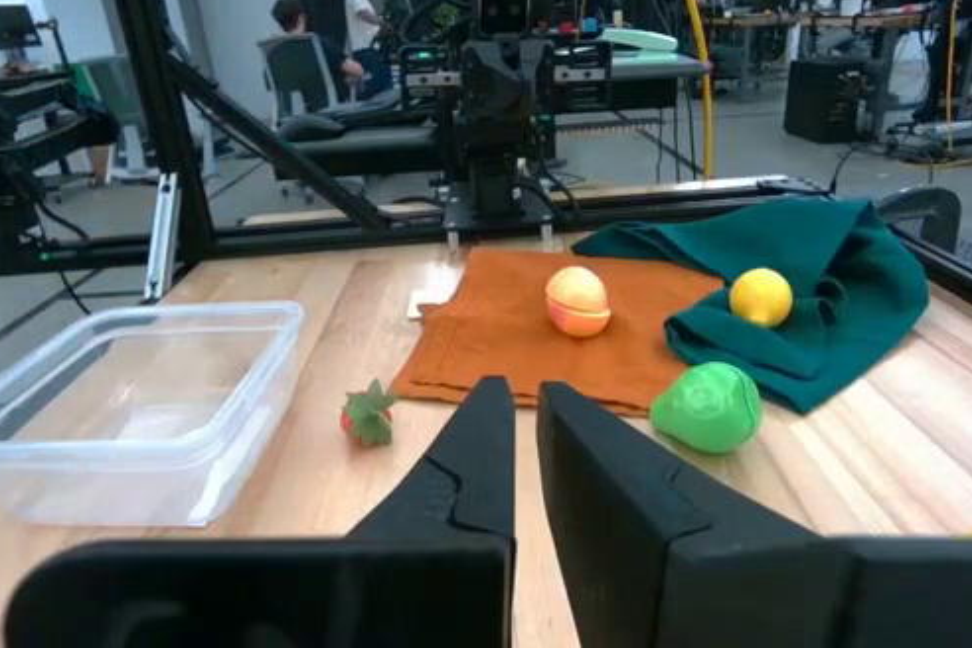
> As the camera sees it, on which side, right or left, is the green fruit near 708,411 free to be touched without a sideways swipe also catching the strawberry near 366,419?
Right
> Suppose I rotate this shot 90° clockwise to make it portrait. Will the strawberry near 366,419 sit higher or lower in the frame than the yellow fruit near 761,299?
Higher
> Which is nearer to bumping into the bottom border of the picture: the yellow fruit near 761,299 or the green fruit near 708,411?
The green fruit
